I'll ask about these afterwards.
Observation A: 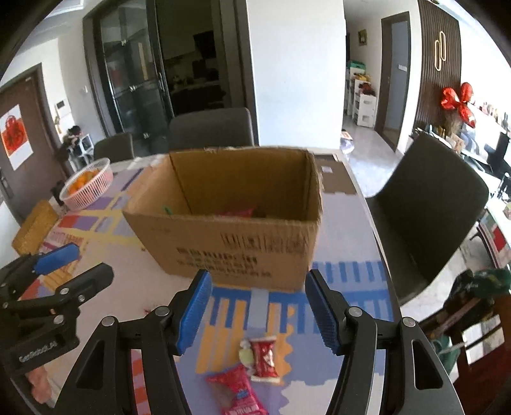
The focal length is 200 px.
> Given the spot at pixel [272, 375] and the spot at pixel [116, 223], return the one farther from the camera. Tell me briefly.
The more distant is the spot at pixel [116, 223].
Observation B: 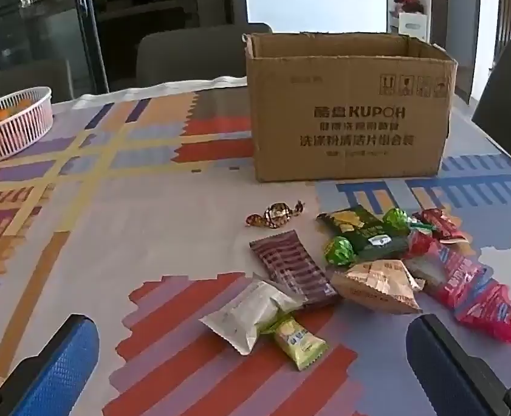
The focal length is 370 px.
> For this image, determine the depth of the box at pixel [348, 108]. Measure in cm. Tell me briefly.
Its depth is about 37.8 cm.
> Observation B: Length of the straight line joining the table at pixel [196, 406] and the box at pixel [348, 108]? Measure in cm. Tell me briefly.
Around 31.6 cm, point to point.
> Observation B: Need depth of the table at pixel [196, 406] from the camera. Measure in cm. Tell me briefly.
The camera is 22.4 cm from the table at pixel [196, 406].
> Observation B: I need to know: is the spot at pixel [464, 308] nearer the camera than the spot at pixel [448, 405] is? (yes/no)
no
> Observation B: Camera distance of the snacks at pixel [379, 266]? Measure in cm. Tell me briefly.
About 26.3 cm.
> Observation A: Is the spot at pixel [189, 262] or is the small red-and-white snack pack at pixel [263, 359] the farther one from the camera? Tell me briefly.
The spot at pixel [189, 262] is further.
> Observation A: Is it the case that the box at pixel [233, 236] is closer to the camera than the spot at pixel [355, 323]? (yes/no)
no
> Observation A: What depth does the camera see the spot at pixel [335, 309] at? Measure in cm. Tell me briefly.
7.7 cm or so.
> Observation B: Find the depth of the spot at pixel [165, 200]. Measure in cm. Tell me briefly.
The depth is 42.7 cm.
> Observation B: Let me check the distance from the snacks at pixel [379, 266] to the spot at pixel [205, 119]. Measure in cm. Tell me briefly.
Just about 44.3 cm.
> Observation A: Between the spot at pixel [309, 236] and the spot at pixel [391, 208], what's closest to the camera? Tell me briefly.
It looks like the spot at pixel [309, 236] is nearer.
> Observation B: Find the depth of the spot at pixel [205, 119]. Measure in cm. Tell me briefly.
About 62.1 cm from the camera.
